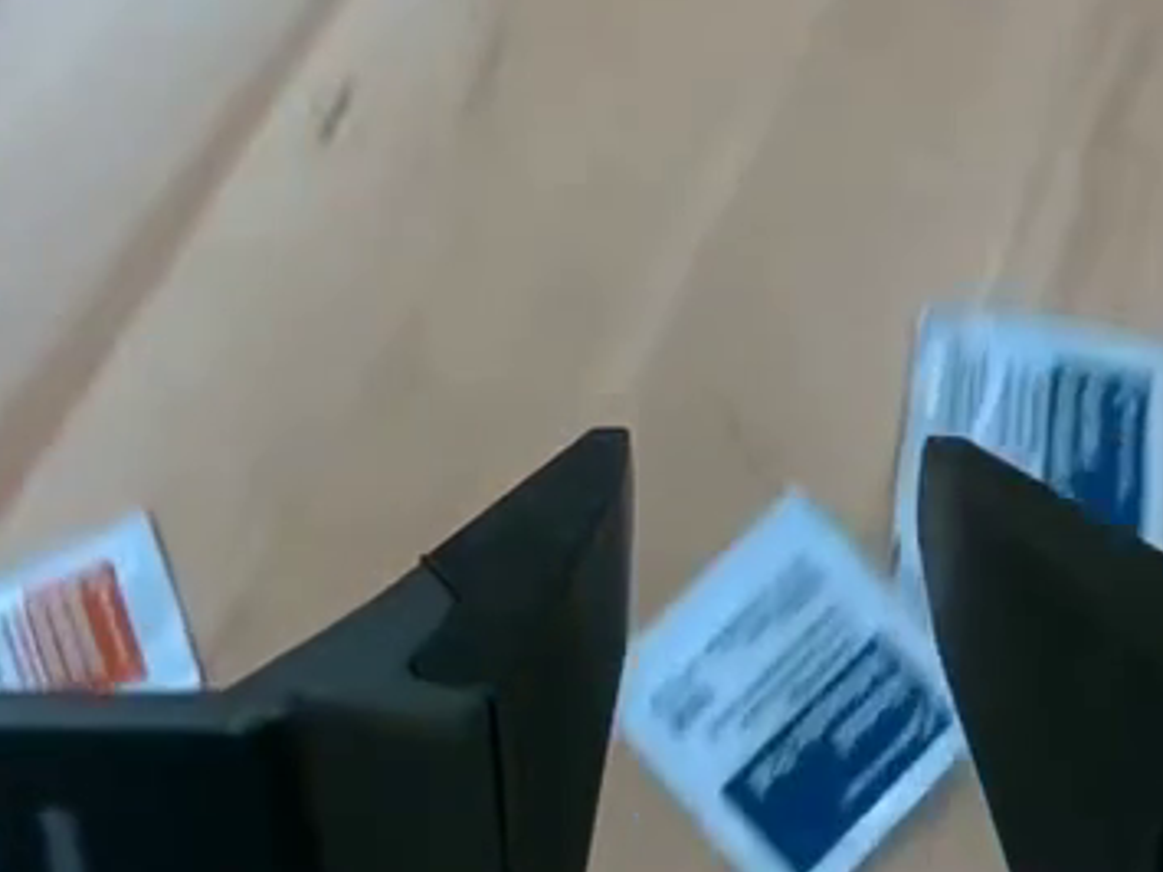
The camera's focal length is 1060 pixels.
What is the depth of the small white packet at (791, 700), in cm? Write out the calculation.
Physical size ≈ 5.1 cm
Edges: (688, 591), (901, 818)
Size in pixels = √((901 - 688)² + (818 - 591)²) = 311 px
Depth = focal length · physical size / size in pixels = 1060 · 5.1 / 311 = 17.4 cm
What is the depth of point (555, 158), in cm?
20.6
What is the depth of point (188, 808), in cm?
3.4
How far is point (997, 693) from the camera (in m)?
0.087
